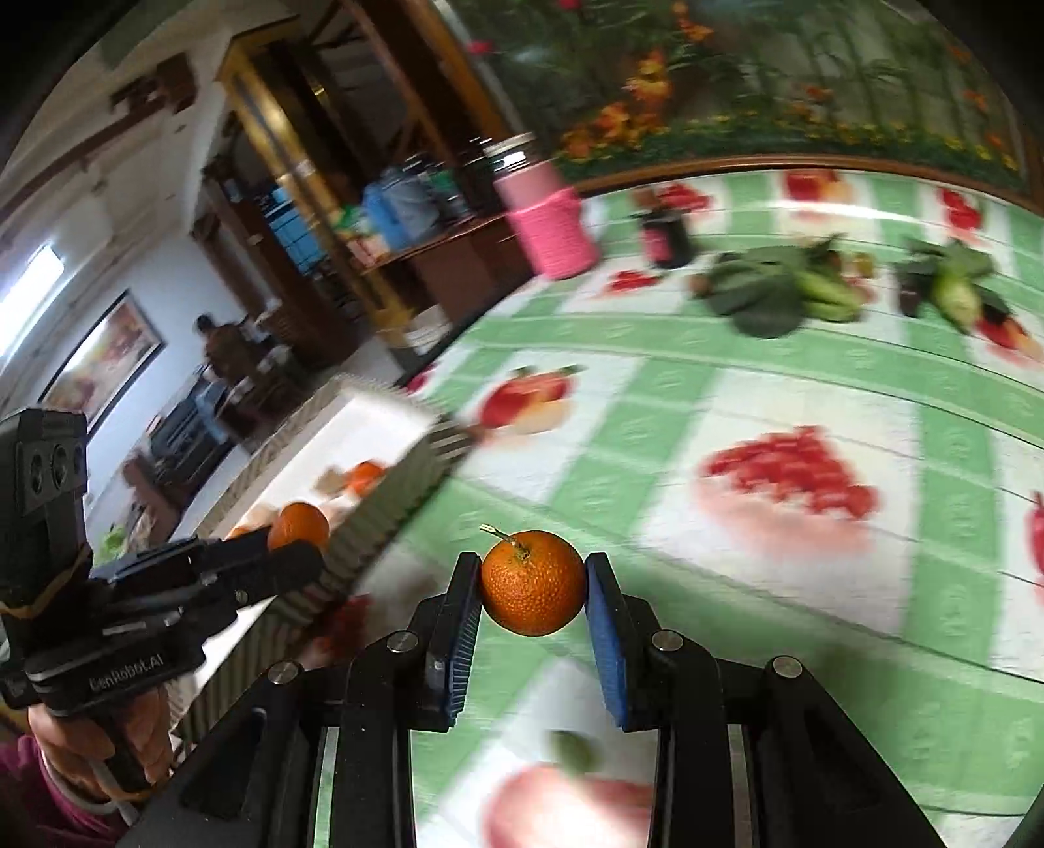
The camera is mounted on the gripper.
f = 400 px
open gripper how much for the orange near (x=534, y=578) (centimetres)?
2.9 centimetres

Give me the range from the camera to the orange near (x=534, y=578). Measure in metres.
0.102 metres

